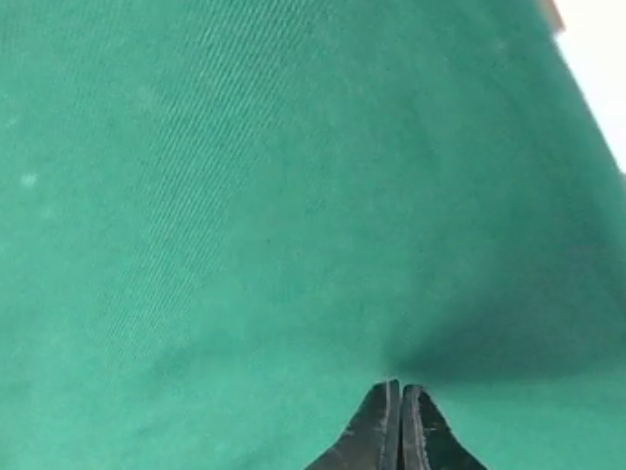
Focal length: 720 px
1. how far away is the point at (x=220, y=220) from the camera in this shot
Seen from the camera, the point at (x=220, y=220) lies at a depth of 14.0 cm.
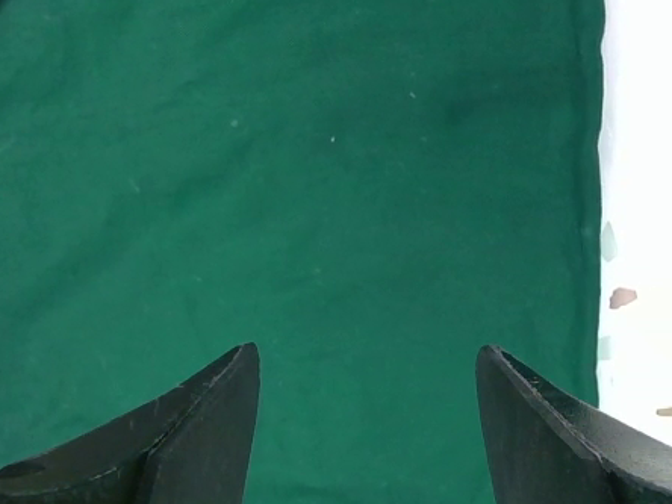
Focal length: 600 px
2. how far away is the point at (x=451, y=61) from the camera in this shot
Seen from the camera, the point at (x=451, y=61) lies at a depth of 19.2 cm.
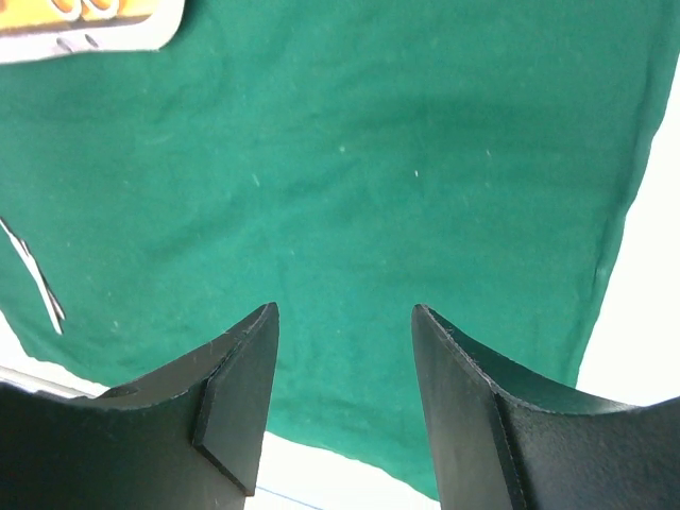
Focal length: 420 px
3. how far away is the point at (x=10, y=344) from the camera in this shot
Seen from the camera, the point at (x=10, y=344) lies at a depth of 55.8 cm.
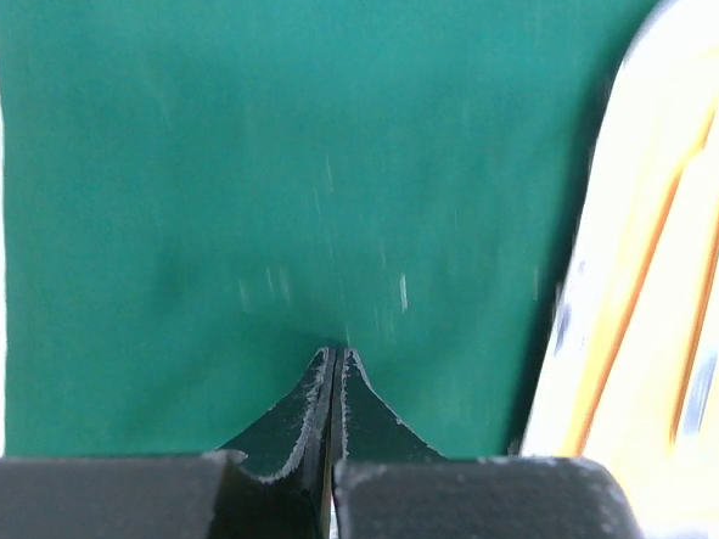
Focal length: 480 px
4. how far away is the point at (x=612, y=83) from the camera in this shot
Seen from the camera, the point at (x=612, y=83) lies at a depth of 13.9 cm.
